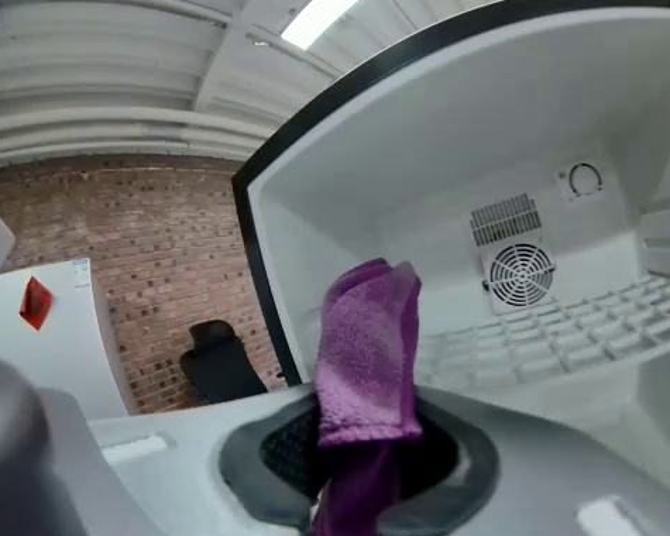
point [296, 364] distance from viewpoint ... 0.5 ft
point [222, 342] observed depth ... 4.0 ft
estimated depth of point [167, 203] ... 4.3 ft
point [167, 278] distance from viewpoint ... 4.0 ft
